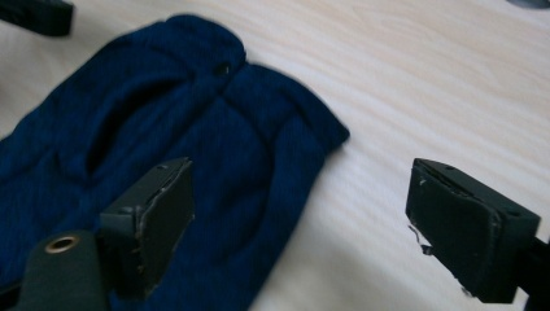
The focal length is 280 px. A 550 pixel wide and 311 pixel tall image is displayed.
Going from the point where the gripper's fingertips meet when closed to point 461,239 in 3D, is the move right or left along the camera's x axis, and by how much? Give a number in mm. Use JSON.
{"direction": "right", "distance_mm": 40}

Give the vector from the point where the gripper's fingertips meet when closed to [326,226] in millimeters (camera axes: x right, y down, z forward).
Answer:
(20, 30, 41)

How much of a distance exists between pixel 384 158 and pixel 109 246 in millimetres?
146

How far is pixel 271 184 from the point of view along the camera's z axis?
0.514 ft

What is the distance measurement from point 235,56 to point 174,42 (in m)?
0.044

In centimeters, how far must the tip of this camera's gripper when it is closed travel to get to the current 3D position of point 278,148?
5.1

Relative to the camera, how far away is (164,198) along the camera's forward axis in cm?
7.5

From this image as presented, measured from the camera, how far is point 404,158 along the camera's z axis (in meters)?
0.164

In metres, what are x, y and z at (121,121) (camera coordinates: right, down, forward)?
(-0.097, -0.022, 0.178)

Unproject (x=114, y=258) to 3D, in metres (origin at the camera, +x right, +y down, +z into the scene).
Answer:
(-0.037, 0.024, 0.065)

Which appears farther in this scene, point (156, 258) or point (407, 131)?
point (407, 131)

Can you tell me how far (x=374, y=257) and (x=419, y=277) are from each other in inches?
0.91

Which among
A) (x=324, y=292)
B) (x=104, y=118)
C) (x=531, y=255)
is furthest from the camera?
(x=104, y=118)

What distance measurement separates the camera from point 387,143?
0.169 meters

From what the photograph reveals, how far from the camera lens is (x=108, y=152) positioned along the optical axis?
17.4 cm

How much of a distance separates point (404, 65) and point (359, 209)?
0.348ft

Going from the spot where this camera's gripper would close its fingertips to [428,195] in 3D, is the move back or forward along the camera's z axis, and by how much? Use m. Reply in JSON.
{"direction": "back", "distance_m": 0.028}

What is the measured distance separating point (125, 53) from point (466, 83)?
22.7 cm

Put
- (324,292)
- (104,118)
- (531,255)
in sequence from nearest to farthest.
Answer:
1. (531,255)
2. (324,292)
3. (104,118)

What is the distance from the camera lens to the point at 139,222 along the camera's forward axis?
0.064m

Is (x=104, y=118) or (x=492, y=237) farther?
(x=104, y=118)

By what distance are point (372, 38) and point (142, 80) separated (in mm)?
162

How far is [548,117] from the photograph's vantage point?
0.164 metres

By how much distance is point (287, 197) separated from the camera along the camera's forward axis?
154 mm

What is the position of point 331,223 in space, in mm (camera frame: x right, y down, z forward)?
(31, 37, 154)

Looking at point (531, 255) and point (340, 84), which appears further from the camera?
point (340, 84)

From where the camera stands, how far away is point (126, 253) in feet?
0.211
